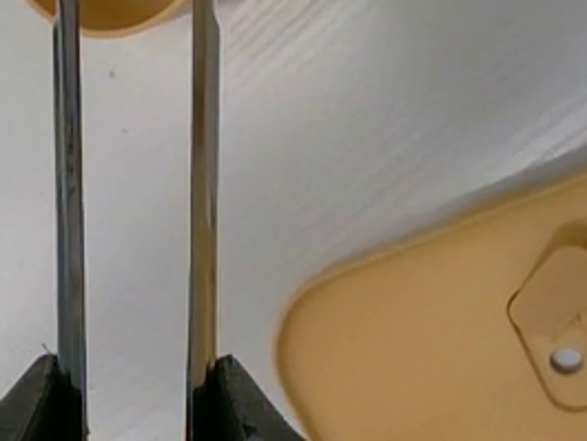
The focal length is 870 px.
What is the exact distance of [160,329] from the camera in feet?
1.114

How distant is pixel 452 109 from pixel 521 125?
0.021 m

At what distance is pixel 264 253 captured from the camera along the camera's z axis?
318 millimetres

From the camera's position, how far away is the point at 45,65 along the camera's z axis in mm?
317

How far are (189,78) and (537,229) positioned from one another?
12.5 centimetres

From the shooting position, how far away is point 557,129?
28.0 centimetres

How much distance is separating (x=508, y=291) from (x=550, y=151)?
0.046 m

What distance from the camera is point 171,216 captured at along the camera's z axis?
32.3 centimetres

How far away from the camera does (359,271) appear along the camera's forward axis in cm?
30.5

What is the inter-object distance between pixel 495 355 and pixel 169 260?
121 millimetres

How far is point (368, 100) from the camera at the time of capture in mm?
292

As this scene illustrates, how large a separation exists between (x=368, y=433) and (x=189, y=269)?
0.089m

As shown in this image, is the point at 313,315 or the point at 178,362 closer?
the point at 313,315

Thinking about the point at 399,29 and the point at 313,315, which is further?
the point at 313,315

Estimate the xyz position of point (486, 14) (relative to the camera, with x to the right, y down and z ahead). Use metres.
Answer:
(0.057, -0.062, 0.275)

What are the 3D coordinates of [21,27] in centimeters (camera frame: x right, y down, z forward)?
(-10.1, -7.2, 31.4)

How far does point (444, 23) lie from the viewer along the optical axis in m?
0.279

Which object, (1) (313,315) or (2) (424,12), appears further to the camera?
(1) (313,315)

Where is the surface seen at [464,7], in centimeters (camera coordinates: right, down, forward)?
(5.1, -6.4, 27.6)

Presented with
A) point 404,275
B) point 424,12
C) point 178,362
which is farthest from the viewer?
point 178,362

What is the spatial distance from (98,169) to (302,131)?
0.081 meters

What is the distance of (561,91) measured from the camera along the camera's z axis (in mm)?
276

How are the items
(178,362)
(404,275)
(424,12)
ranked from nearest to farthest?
(424,12), (404,275), (178,362)
